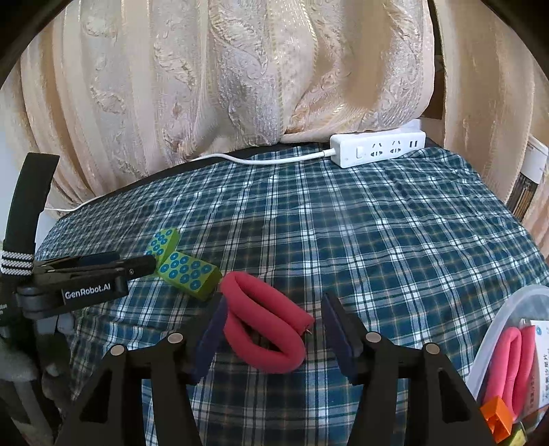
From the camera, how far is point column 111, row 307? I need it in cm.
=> 17.3
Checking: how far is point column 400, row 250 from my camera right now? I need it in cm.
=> 16.4
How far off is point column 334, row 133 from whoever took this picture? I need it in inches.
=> 10.8
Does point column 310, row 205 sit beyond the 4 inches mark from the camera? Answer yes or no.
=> Yes.
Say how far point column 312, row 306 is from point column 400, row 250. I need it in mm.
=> 94
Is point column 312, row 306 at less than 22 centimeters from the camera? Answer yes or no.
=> Yes.
